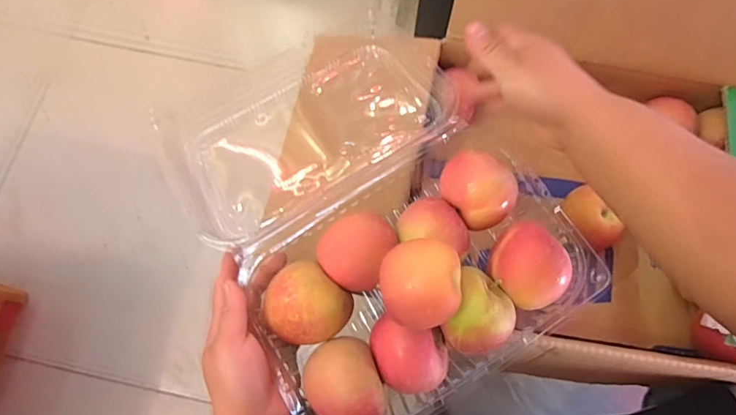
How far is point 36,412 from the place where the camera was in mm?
686

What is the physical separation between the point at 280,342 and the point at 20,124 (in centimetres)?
73.7

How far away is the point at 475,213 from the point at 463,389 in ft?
1.50

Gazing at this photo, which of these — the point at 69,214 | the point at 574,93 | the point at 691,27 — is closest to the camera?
the point at 574,93

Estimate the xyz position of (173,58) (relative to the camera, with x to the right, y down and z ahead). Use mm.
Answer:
(-353, -269, 845)

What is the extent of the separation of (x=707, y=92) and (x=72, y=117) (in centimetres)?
95.0

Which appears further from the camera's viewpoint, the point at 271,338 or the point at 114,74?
the point at 114,74

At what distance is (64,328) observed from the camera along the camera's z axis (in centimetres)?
72.9

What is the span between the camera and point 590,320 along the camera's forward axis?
0.48 m

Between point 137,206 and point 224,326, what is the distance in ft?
1.78

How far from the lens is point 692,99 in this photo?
1.662 ft

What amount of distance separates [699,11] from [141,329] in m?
0.87

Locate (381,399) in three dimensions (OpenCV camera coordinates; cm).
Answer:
(1.0, 14.7, 34.0)

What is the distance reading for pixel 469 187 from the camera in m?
0.37

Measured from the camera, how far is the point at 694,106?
512 millimetres

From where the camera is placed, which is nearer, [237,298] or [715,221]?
[715,221]

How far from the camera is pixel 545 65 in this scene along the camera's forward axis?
1.040ft

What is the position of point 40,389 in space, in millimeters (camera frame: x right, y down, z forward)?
(-502, 280, 696)

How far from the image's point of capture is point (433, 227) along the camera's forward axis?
0.36 metres

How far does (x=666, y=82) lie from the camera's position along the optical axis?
504 mm

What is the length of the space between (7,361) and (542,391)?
0.84 meters

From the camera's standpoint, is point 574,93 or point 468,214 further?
point 468,214

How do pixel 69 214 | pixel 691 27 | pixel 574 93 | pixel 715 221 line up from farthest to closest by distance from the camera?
pixel 69 214
pixel 691 27
pixel 574 93
pixel 715 221
